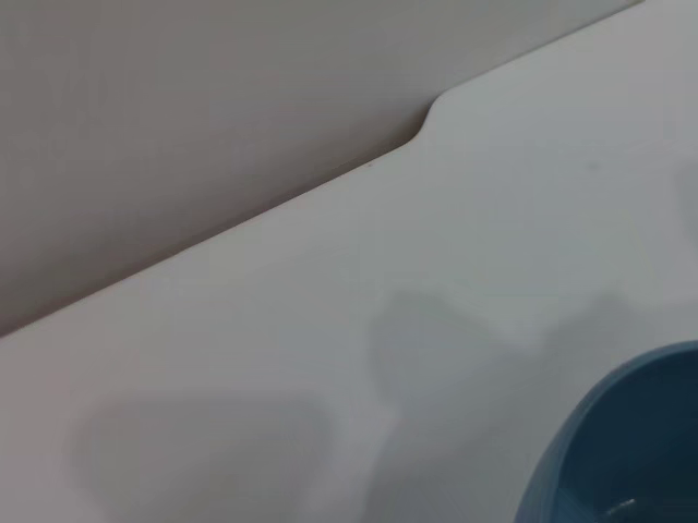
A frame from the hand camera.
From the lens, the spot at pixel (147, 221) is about 34.5 centimeters away.
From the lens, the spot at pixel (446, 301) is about 34.2 centimeters away.
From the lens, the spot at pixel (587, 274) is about 36.3 centimeters away.
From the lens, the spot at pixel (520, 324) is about 33.9 centimeters away.
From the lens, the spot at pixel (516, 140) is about 42.0 centimeters away.
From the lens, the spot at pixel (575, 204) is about 39.3 centimeters away.
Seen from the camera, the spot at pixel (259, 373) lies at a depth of 30.6 centimeters.
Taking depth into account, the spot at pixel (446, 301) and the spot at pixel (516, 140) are 13.7 centimeters apart.
